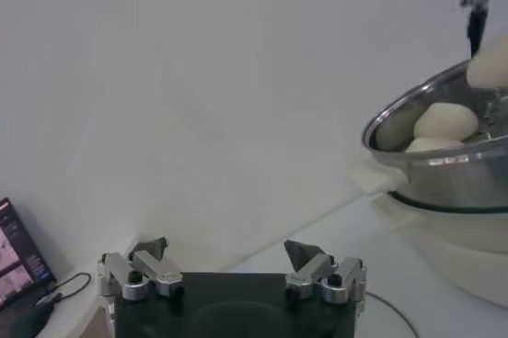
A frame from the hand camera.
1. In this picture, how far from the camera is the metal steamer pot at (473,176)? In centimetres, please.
27.9
